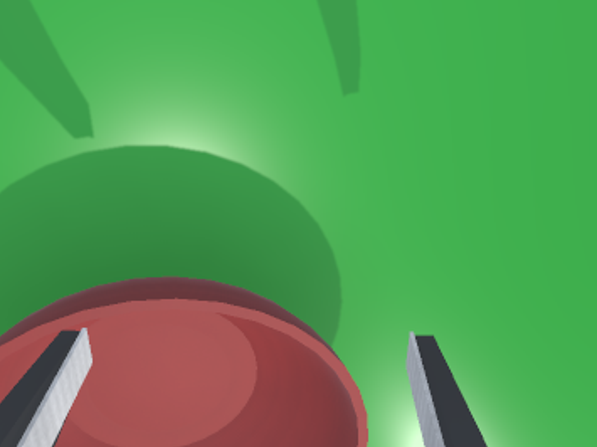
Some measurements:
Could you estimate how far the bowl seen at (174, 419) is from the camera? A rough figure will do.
Roughly 8 inches.
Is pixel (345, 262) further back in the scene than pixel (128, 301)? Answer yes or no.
yes
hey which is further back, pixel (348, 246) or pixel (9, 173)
Pixel (348, 246) sits farther back.
